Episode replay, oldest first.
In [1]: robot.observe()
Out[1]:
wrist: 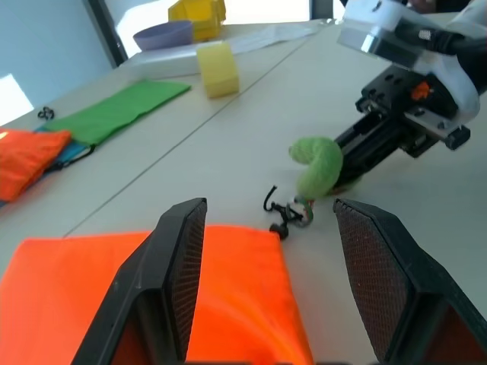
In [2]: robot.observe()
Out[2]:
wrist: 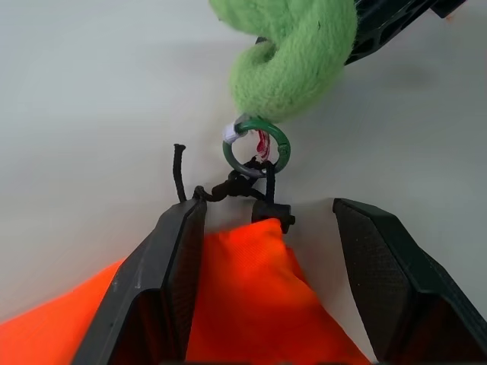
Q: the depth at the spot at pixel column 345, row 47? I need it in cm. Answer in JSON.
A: {"result_cm": 7.3}
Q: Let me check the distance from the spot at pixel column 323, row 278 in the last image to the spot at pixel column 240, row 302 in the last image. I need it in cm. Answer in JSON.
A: {"result_cm": 2.7}
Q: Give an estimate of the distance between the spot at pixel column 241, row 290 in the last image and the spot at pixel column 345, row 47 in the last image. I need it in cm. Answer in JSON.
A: {"result_cm": 7.0}
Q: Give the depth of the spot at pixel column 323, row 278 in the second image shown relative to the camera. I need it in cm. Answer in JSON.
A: {"result_cm": 9.3}
